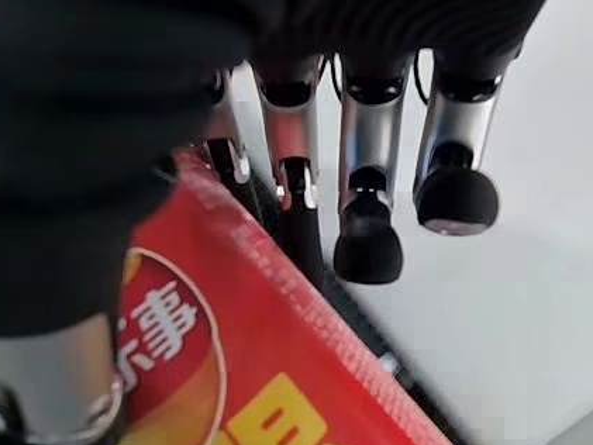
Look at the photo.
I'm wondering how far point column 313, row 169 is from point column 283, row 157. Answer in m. Roughly 0.012 m
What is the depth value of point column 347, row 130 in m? Roughly 0.144 m
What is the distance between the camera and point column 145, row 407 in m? Roughly 0.092 m
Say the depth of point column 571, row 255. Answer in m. Roughly 0.693 m
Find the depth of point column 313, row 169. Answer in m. Roughly 0.162 m
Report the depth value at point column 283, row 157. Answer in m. Roughly 0.157 m
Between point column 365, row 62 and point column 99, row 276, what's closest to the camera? Point column 99, row 276
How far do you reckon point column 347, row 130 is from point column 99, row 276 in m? Roughly 0.097 m
